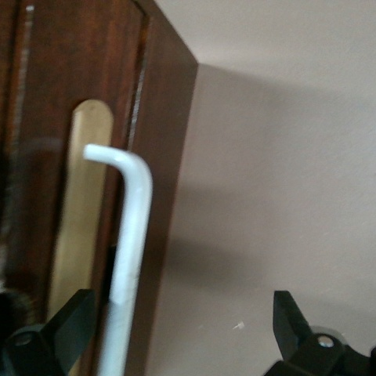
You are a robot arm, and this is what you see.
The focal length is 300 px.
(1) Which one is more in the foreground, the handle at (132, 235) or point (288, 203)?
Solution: handle at (132, 235)
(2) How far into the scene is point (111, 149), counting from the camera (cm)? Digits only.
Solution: 14.6
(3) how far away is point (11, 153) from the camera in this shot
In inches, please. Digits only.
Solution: 4.4
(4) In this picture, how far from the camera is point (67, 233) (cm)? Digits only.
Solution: 14.5
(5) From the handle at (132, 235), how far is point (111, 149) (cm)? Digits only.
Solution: 4.2
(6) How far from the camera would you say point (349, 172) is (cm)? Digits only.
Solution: 24.9
